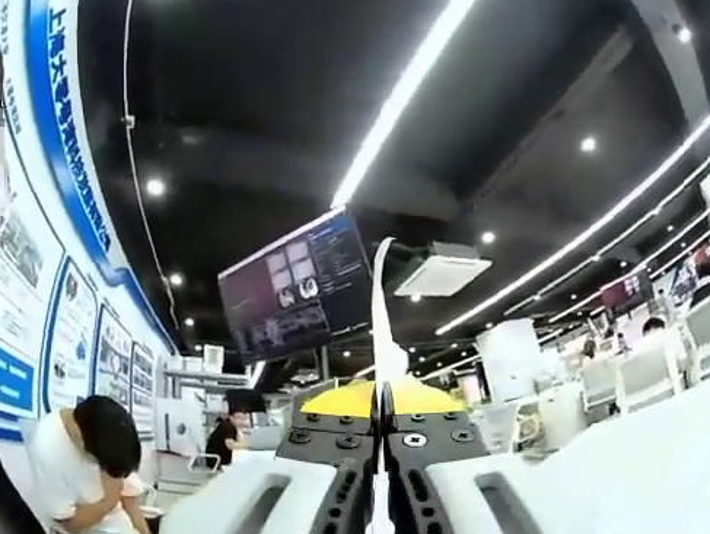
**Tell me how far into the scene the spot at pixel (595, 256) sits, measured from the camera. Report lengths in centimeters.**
It's roughly 437 centimeters from the lens.

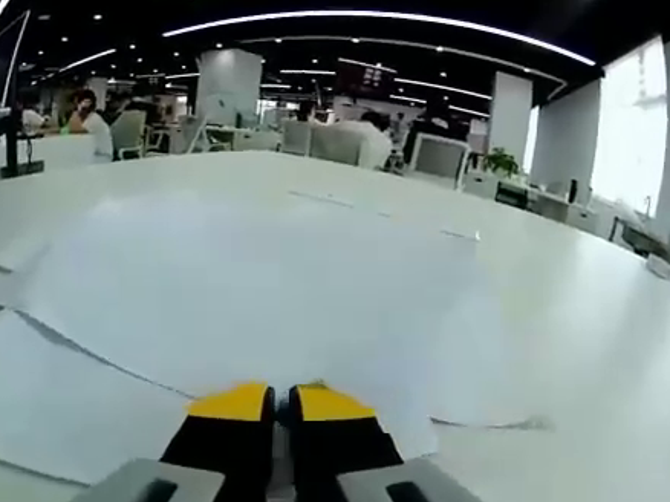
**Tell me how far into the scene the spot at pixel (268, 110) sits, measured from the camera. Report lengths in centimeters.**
It's roughly 509 centimeters from the lens.

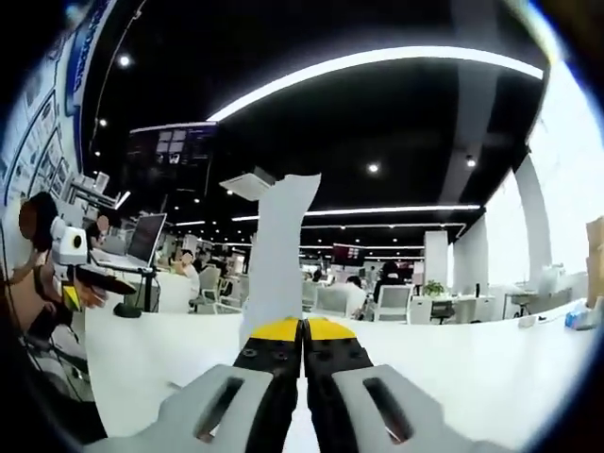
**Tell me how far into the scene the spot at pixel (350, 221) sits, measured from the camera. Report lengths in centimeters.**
It's roughly 505 centimeters from the lens.

